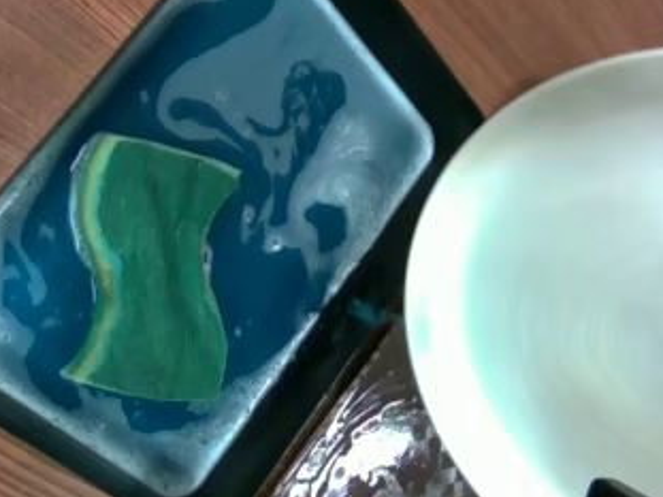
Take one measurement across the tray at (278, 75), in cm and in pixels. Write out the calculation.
Actual span ≈ 29.9 cm
Edges: (39, 446), (406, 14)
Span in pixels = sqrt((406 - 39)^2 + (446 - 14)^2) = 567 px
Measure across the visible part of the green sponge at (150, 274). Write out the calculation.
Actual span ≈ 11.8 cm
Edges: (142, 396), (159, 145)
Span in pixels = sqrt((159 - 142)^2 + (396 - 145)^2) = 252 px
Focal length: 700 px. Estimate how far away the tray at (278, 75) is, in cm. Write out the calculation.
Depth = focal length * actual span / span in pixels = 700 * 29.9 / 567 = 36.9 cm
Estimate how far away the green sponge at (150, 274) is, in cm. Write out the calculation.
Depth = focal length * actual span / span in pixels = 700 * 11.8 / 252 = 32.8 cm
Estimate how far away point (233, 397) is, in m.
0.368
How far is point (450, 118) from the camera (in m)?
0.407
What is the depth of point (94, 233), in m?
0.317
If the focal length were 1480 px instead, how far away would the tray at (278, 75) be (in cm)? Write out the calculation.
Depth = focal length * actual span / span in pixels = 1480 * 29.9 / 567 = 78.0 cm
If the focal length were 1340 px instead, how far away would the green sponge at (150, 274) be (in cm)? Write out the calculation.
Depth = focal length * actual span / span in pixels = 1340 * 11.8 / 252 = 62.7 cm
